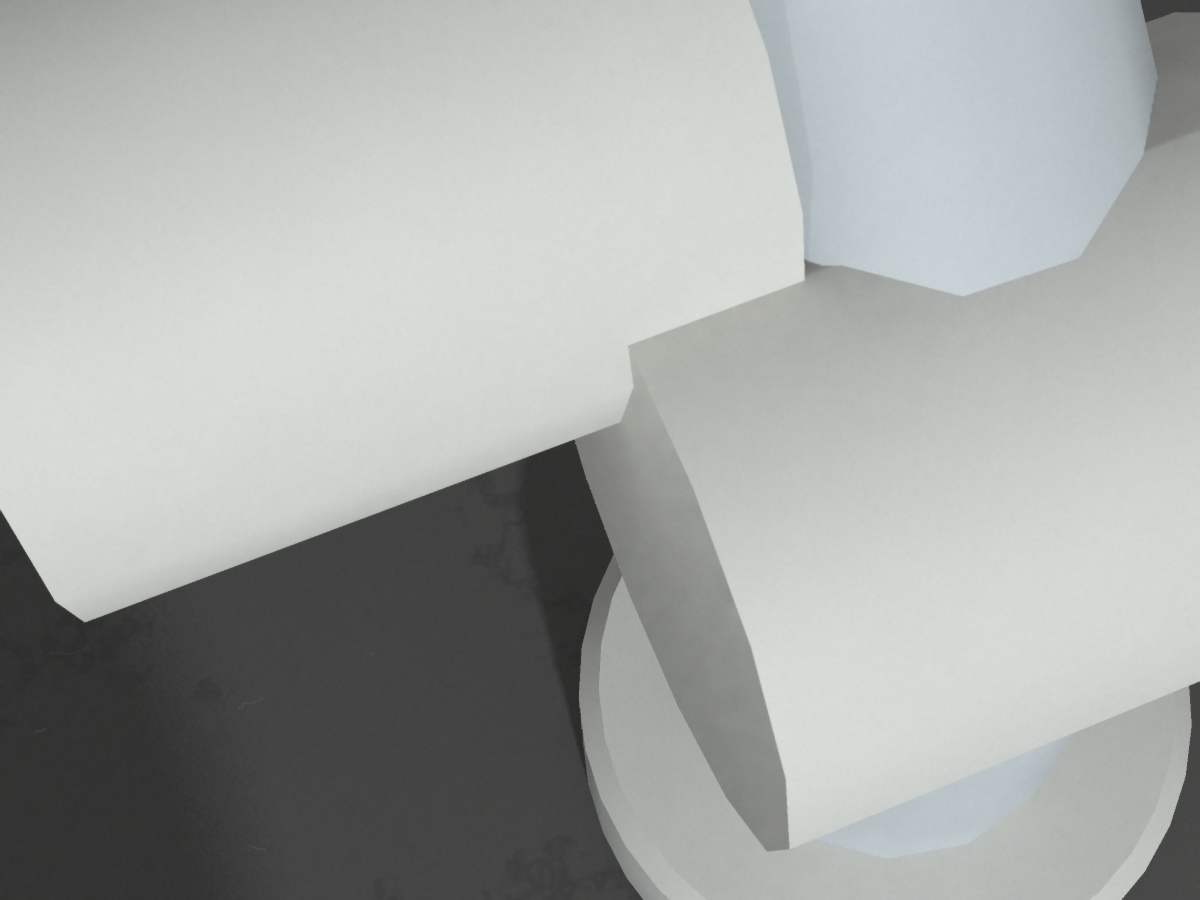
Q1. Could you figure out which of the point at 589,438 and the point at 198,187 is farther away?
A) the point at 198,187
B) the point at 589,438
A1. B)

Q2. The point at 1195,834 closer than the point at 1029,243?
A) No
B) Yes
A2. A)

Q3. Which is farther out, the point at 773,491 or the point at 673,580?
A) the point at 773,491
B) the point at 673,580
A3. B)

